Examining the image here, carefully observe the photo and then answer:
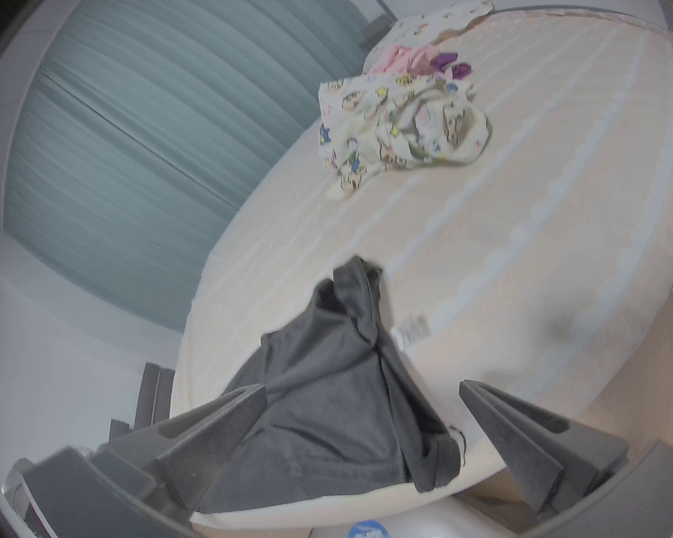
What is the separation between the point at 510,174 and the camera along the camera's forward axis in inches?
6.04

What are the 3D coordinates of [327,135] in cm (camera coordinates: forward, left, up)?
(36.9, 2.0, 25.4)

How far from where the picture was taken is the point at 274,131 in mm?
1346

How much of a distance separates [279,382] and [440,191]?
26.6 cm

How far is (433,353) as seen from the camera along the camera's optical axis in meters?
0.137

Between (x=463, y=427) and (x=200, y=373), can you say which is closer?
(x=463, y=427)

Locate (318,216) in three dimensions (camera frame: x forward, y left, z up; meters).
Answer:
(0.377, 0.032, 0.095)

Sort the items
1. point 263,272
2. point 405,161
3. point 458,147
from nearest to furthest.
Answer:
point 458,147 → point 405,161 → point 263,272

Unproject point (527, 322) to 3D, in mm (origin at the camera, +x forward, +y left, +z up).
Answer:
(100, -121, -33)

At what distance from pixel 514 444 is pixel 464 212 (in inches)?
7.28

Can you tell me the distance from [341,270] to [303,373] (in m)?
0.108

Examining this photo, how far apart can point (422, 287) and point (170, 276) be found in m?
2.284

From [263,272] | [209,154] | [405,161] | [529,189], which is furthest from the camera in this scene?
[209,154]

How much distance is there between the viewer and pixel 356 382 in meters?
0.153

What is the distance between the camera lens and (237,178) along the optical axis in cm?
146.3

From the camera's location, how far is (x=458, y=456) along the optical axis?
86mm

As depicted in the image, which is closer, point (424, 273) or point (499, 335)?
point (499, 335)

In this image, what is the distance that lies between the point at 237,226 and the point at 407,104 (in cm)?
100.9

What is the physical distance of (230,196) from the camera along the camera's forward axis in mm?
1525

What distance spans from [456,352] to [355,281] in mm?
105

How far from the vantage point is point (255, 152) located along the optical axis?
54.89 inches

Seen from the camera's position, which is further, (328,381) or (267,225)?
(267,225)

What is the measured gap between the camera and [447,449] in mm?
88
